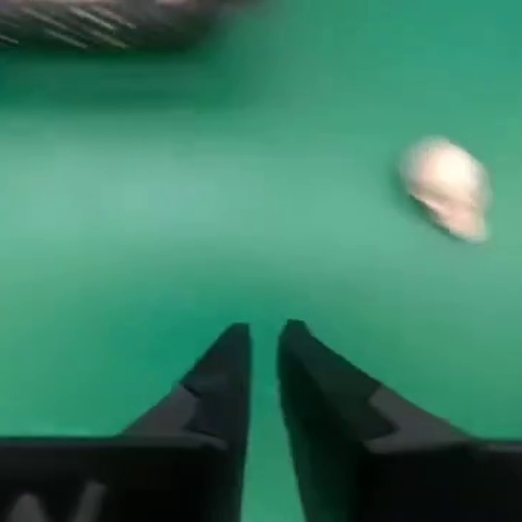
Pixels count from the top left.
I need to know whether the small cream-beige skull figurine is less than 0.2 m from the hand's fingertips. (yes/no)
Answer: yes
